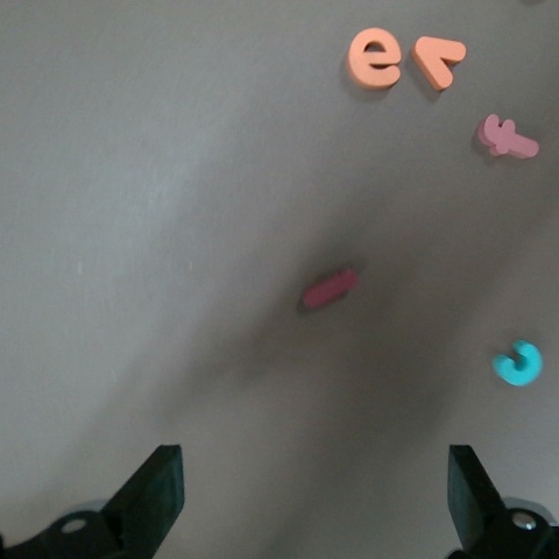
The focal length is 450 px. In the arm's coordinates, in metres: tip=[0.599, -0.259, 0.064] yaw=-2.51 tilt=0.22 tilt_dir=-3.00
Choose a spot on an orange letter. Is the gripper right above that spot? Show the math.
Orange letter: pixel (373, 69)
Spot straight below the gripper: (297, 381)
Error right in the image ≈ 0.041 m
Error up in the image ≈ 0.151 m
Image right, in the arm's axes = (cos(yaw), sin(yaw)) = (cos(-2.51), sin(-2.51)) = (-0.807, -0.590)
Image up, in the arm's axes = (-sin(yaw), cos(yaw)) = (0.590, -0.807)
Move = error right * image right + error up * image up = 0.041 * (-0.807, -0.590) + 0.151 * (0.590, -0.807) = (0.056, -0.146) m
Goal = tip + move = (0.599, -0.259) + (0.056, -0.146) = (0.655, -0.405) m
Distance to move = sqrt(0.056^2 + (-0.146)^2) = 0.156 m
Lined up (within 0.02 m)? 0.156 >= 0.02, so no
